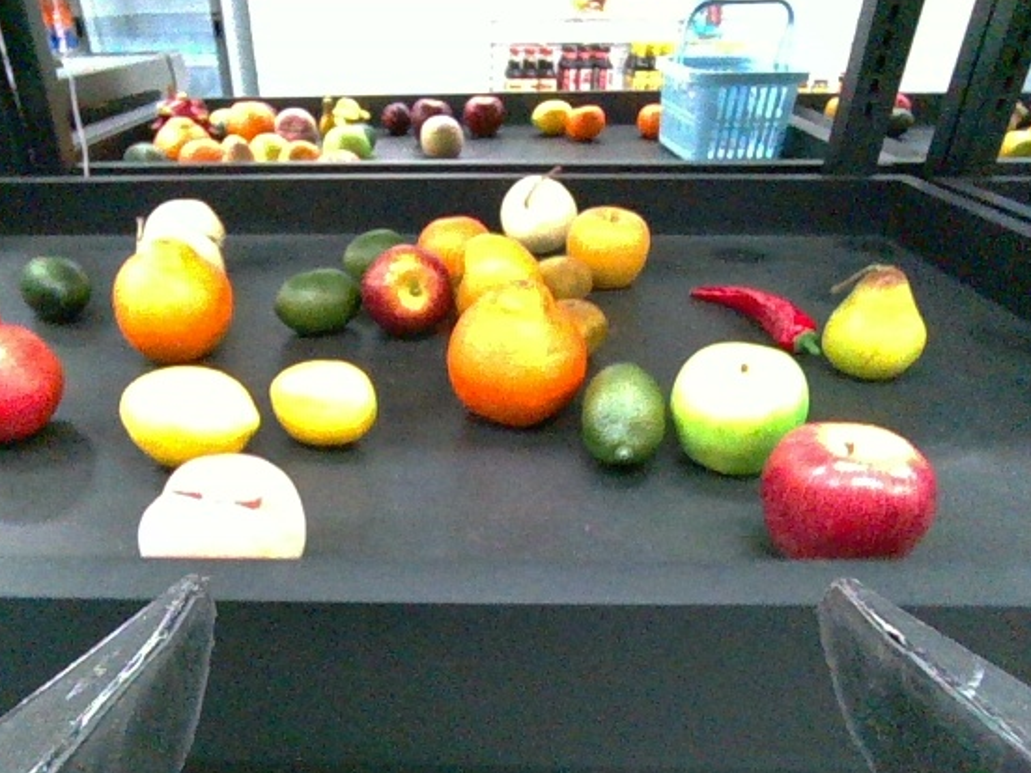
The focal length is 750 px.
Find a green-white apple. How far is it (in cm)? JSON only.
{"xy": [738, 396], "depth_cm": 48.1}
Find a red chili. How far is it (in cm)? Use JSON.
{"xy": [792, 327], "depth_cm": 67.7}
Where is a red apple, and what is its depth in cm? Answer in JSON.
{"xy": [847, 486], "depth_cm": 37.6}
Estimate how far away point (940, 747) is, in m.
0.078
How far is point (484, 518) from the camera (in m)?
0.466
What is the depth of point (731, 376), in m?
0.492
